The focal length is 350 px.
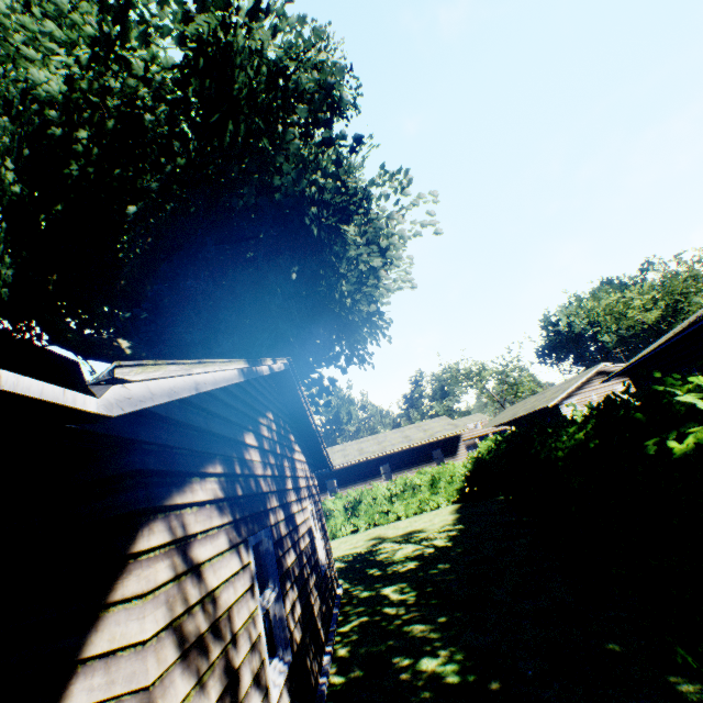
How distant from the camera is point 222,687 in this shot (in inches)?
108

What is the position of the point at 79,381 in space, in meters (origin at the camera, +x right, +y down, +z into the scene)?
(-0.99, 0.11, 1.28)

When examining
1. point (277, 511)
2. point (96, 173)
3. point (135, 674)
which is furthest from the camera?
point (96, 173)

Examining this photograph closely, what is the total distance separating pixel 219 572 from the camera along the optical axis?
3172 mm

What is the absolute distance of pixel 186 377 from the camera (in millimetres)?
2271

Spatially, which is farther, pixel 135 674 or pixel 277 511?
pixel 277 511

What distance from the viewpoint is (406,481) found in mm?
21953

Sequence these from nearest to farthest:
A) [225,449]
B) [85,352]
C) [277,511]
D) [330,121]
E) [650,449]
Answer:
[650,449] → [225,449] → [277,511] → [330,121] → [85,352]

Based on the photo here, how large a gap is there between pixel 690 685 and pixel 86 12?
15.0 m

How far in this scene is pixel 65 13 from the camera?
7.42 m

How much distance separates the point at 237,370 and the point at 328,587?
25.6 ft

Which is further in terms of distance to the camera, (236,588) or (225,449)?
(225,449)

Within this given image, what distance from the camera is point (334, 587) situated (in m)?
9.73

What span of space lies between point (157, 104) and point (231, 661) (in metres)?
12.8

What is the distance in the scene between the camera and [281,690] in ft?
12.9

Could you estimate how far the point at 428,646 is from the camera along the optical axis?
6.12 m

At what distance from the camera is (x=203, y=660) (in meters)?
2.58

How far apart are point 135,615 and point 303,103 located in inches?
477

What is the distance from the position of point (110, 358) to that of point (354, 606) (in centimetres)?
1353

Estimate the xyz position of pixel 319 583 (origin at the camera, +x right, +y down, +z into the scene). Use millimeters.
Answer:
(-707, 5071, 7672)

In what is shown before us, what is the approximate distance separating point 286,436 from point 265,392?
1.61 metres

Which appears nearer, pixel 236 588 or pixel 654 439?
pixel 654 439

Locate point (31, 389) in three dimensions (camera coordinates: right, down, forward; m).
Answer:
(-1.02, 0.12, 1.12)
